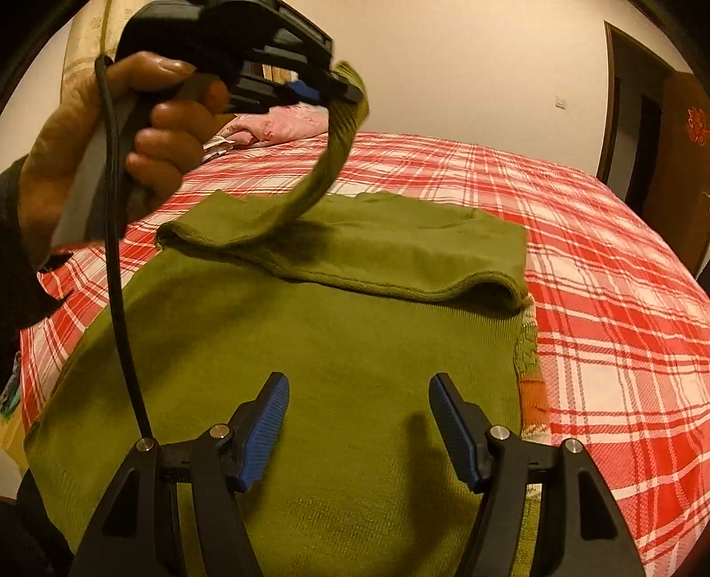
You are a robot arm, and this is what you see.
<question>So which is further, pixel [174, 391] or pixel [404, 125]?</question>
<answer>Pixel [404, 125].</answer>
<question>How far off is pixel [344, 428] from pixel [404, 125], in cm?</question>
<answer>159.2 cm.</answer>
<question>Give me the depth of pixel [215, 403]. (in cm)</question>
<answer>13.7 cm.</answer>
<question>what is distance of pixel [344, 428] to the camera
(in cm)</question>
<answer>12.9 cm.</answer>
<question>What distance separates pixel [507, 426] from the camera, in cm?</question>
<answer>11.9 cm.</answer>
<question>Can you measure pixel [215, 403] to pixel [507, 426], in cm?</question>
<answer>16.5 cm.</answer>
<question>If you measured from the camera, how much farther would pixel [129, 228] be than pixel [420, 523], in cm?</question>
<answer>29.5 cm.</answer>
